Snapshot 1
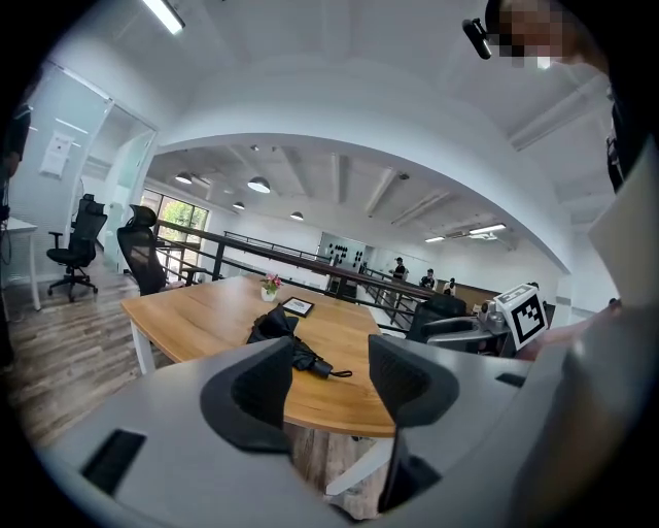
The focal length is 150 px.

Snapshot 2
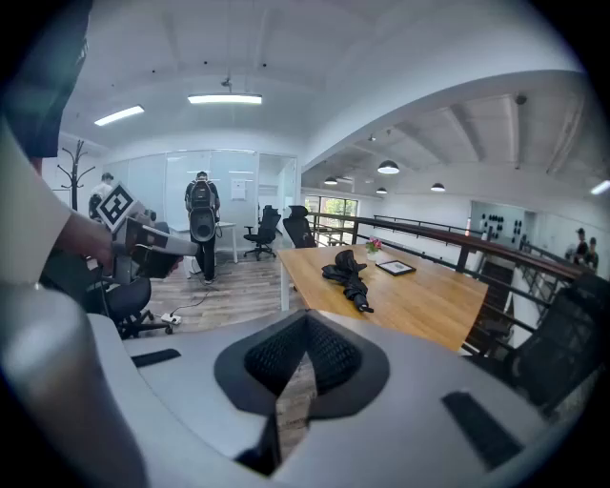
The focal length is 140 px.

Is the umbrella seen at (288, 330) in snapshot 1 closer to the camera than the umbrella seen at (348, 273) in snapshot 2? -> yes
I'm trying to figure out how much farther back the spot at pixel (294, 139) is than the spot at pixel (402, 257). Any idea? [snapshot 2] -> about 86.0 inches
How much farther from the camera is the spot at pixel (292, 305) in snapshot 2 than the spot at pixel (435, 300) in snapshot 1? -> 13.9 inches
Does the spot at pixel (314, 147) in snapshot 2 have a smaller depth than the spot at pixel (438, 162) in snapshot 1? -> no
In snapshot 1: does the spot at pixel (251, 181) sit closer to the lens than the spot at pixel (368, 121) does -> no
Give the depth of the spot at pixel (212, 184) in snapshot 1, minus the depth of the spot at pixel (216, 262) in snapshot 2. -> 70.7 inches
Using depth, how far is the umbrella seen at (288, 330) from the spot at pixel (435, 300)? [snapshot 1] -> about 50.5 inches
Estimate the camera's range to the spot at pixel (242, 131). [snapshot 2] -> about 105.0 inches
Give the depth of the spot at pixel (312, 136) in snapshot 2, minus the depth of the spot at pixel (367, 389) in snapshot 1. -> 99.1 inches
